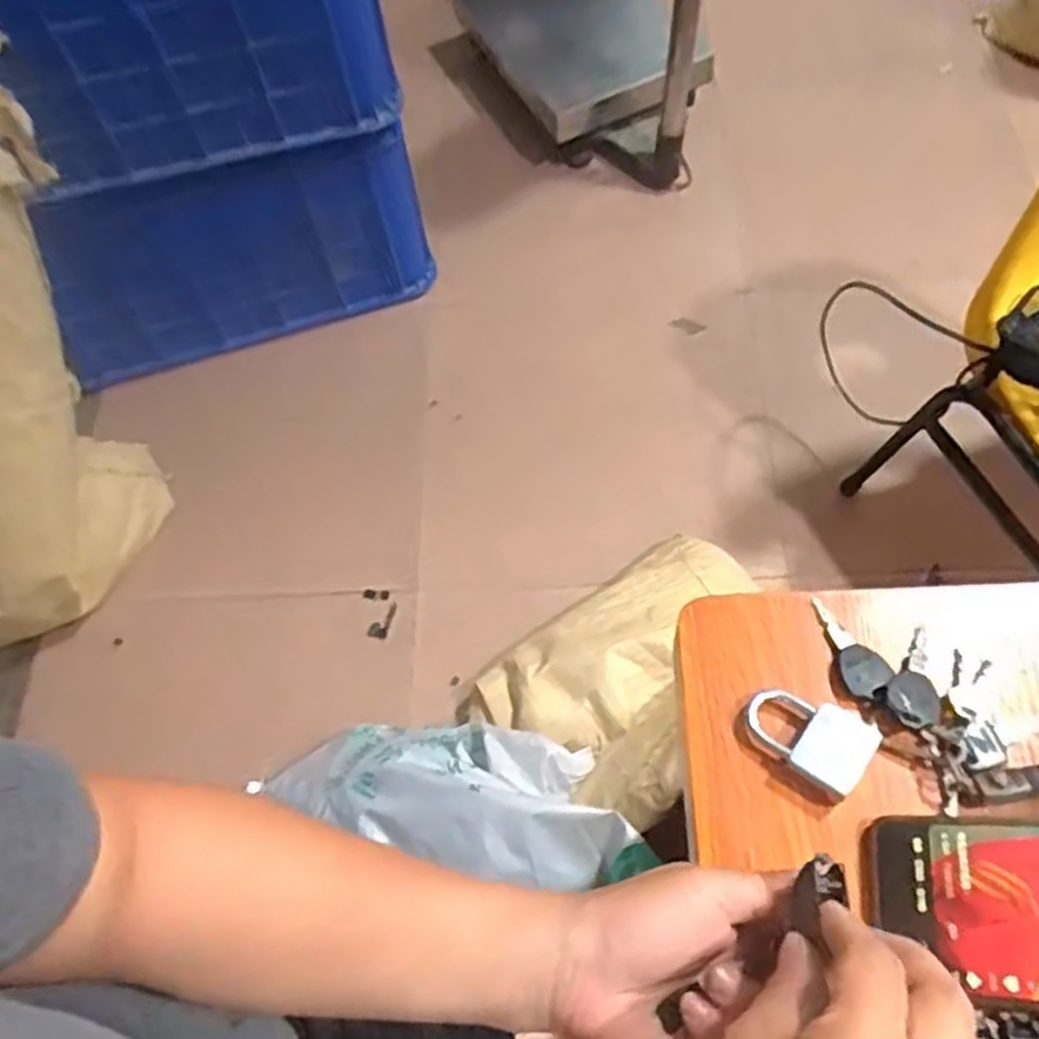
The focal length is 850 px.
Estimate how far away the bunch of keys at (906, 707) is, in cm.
43.4
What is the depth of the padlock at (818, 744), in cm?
42.6
